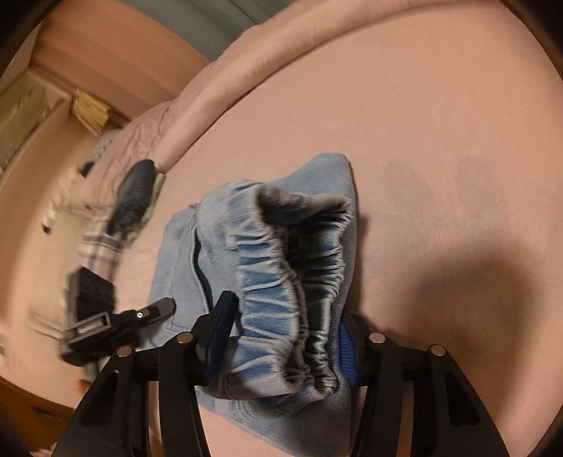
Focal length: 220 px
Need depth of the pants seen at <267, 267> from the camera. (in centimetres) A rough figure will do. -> approx. 9 centimetres
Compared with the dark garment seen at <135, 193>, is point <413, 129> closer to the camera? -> yes
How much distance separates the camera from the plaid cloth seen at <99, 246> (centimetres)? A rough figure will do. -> approx. 59 centimetres
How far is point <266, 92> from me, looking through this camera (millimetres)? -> approx. 329 millimetres
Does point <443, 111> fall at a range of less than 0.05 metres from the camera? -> no
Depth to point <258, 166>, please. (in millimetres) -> approx. 214 millimetres
